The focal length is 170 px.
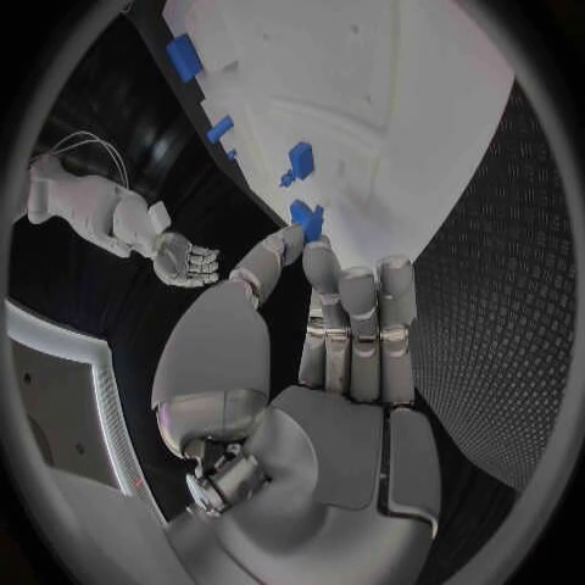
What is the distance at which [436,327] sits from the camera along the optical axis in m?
0.14

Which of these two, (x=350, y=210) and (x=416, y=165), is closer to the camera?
(x=416, y=165)

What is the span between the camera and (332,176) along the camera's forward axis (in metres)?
0.12

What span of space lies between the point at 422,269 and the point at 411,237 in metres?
0.03

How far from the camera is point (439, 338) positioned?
0.14m

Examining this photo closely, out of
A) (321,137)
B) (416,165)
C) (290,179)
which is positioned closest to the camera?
(416,165)

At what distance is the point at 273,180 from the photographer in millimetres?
242

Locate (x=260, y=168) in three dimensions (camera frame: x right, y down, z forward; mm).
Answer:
(-57, -167, 242)

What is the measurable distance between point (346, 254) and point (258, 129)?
169 millimetres

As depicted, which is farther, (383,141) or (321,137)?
(321,137)

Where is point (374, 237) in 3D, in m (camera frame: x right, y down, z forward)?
(0.074, -0.042, 0.139)

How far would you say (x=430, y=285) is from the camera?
0.376 ft

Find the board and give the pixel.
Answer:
(390, 87)

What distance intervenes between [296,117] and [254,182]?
0.26 m

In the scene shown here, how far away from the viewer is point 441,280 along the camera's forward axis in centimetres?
10.1

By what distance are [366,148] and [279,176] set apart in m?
0.16

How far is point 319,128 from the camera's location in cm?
9.8

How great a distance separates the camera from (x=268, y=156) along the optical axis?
0.630 ft
